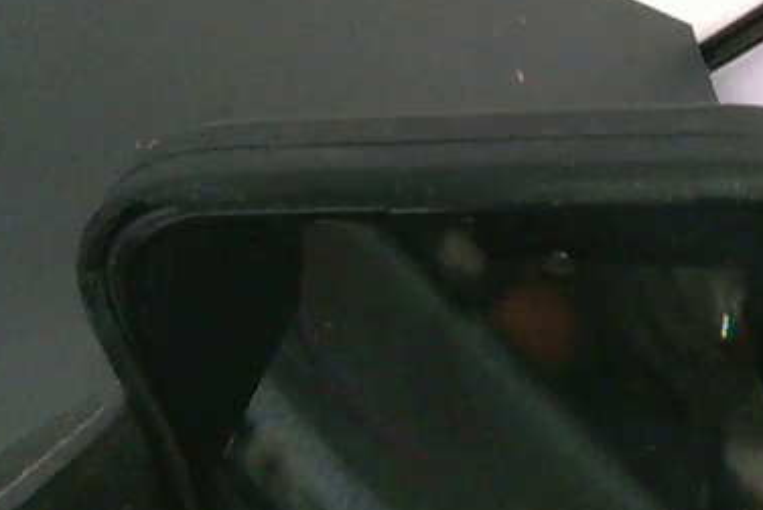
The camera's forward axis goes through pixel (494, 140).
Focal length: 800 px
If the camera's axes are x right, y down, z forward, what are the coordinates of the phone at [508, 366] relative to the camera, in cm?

(0.1, 2.4, 8.5)

